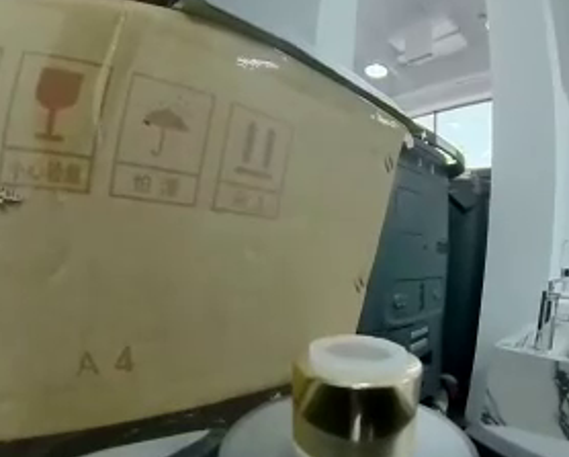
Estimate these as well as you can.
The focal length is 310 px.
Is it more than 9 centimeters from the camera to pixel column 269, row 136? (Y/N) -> Y.
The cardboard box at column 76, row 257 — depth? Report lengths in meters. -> 0.163 meters.
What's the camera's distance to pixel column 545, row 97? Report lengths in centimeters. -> 84.6 centimeters.
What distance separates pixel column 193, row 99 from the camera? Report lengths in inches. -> 7.3 inches.
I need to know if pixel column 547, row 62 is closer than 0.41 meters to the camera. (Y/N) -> N.
